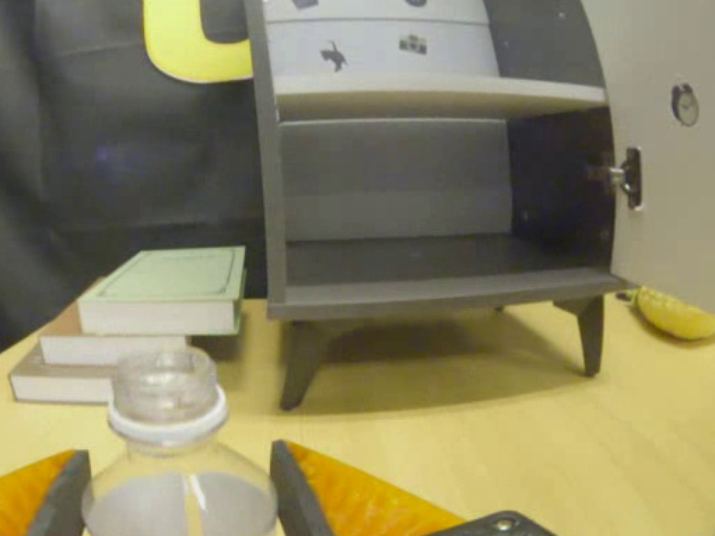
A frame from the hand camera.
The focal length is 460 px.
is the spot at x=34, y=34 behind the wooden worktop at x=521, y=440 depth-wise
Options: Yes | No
Yes
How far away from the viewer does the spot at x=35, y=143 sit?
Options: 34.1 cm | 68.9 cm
68.9 cm
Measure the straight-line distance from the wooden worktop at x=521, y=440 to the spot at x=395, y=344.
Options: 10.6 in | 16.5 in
10.6 in
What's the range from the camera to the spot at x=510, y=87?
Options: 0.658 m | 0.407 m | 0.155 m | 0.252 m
0.407 m
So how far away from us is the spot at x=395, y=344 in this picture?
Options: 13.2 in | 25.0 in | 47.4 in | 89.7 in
25.0 in
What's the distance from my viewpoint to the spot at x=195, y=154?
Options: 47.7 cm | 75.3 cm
75.3 cm
